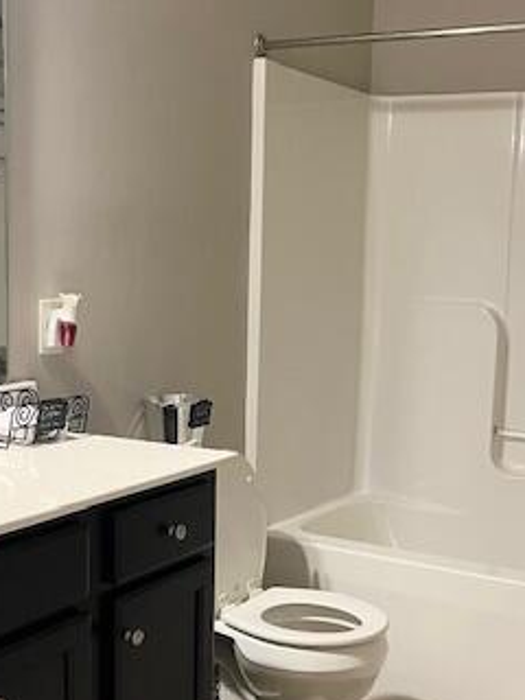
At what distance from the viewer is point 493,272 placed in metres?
3.63

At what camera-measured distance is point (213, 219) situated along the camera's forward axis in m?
3.00

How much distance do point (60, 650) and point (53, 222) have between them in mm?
1046

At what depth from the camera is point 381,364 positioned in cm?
385

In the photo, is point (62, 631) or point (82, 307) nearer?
point (62, 631)

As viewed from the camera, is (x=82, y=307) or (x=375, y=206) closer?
(x=82, y=307)

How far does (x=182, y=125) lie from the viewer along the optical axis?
285cm

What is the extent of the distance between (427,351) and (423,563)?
99 centimetres

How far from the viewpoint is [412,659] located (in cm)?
298

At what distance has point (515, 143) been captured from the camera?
3552mm

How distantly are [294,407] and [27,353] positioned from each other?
1.23m

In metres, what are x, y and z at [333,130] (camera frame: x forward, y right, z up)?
(3.55, 0.24, 0.72)

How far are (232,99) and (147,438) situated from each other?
1.00 metres

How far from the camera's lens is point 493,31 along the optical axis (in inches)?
117

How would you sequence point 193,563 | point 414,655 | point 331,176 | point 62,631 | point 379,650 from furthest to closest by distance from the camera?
point 331,176, point 414,655, point 379,650, point 193,563, point 62,631

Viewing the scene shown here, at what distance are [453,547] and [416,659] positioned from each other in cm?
79

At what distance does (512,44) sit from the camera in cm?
357

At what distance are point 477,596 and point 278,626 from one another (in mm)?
585

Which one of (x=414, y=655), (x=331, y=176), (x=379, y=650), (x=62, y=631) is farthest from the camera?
(x=331, y=176)

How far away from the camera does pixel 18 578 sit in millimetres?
1686

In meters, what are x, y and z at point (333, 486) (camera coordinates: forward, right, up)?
(3.74, 0.25, -0.49)

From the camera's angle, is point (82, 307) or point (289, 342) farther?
point (289, 342)

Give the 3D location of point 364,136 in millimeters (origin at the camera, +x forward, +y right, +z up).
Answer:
(3785, 359, 747)
